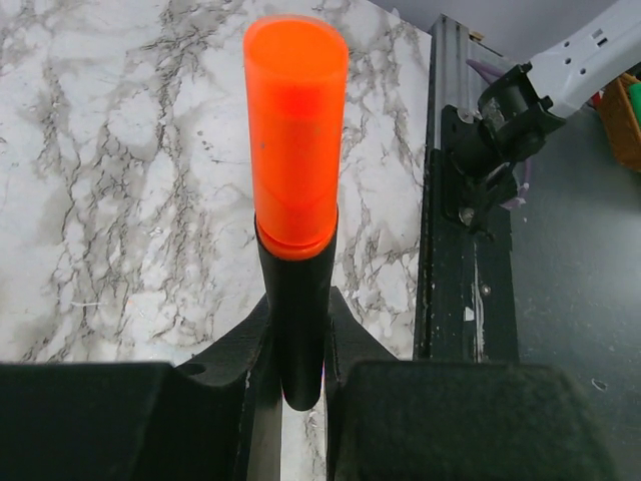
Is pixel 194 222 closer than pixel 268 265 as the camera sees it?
No

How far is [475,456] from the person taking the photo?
0.029 meters

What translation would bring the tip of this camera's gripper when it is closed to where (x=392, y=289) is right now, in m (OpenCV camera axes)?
(0.081, 0.028, 0.277)

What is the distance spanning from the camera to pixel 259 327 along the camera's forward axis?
102mm

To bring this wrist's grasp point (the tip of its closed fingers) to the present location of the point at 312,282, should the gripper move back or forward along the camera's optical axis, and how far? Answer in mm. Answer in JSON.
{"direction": "back", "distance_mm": 64}

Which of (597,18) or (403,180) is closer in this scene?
(597,18)

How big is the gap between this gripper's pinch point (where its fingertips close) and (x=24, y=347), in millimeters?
252

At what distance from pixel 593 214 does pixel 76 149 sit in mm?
719

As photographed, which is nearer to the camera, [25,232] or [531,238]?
[25,232]

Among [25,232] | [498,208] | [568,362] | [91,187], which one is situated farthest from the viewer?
[498,208]

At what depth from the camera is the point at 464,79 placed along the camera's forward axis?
63.6 centimetres

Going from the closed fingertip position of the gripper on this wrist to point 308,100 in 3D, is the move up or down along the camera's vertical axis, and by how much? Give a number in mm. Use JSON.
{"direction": "up", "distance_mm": 39}

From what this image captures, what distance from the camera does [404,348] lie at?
0.404m

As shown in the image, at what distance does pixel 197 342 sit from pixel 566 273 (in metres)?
0.502

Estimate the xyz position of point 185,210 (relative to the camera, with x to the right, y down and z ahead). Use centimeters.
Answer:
(-12.9, -3.2, 36.7)

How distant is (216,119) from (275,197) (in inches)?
15.34

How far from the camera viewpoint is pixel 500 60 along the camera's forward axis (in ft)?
2.333

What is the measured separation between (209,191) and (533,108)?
0.345 metres

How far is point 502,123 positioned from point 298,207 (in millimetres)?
444

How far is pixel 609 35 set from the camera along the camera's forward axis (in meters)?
0.357

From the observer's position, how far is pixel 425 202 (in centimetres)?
49.9

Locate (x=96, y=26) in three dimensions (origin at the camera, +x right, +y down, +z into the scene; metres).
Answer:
(-0.237, -0.228, 0.405)

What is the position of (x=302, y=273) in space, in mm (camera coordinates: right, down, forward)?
(-4, 6, 82)

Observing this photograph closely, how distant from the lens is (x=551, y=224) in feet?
1.895

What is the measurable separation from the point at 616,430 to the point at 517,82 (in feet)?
1.410

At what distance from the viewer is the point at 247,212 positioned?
0.392 m

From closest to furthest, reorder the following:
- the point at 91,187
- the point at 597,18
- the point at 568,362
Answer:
the point at 91,187
the point at 597,18
the point at 568,362
